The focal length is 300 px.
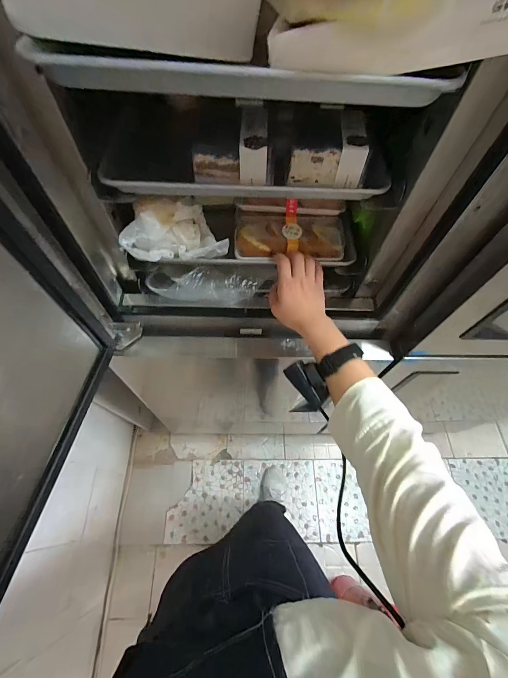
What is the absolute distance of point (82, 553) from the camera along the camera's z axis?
88.8 centimetres

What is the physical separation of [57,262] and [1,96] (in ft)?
0.54

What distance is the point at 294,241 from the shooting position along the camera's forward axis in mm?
516

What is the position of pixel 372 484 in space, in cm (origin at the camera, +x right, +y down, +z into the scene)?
(12.2, 15.0, 31.1)

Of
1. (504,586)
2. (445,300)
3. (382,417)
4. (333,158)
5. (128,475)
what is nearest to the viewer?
(504,586)

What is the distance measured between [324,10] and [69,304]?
42.2 cm

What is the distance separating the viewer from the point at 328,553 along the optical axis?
1.13 meters

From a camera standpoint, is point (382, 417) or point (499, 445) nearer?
point (382, 417)

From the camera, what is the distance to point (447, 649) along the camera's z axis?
0.544 ft

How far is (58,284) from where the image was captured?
0.39m

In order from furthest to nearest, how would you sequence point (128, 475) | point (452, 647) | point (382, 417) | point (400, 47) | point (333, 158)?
point (128, 475) > point (333, 158) > point (382, 417) > point (400, 47) > point (452, 647)

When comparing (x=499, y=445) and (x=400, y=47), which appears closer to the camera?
(x=400, y=47)

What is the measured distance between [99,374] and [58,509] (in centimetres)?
57.1

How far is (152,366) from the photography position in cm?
141.0

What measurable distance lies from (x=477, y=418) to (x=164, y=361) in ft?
5.00

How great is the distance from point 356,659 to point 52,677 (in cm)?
100.0

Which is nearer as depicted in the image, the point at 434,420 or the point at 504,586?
the point at 504,586

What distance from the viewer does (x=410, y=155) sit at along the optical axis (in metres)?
0.38

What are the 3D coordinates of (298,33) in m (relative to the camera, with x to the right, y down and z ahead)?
(0.037, -0.254, 0.252)

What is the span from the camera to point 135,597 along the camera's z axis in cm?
103.4

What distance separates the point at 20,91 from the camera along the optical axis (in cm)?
30.0

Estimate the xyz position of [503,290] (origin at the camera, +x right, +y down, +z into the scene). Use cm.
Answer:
(35.9, -6.9, 43.6)

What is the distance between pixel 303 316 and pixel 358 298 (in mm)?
206
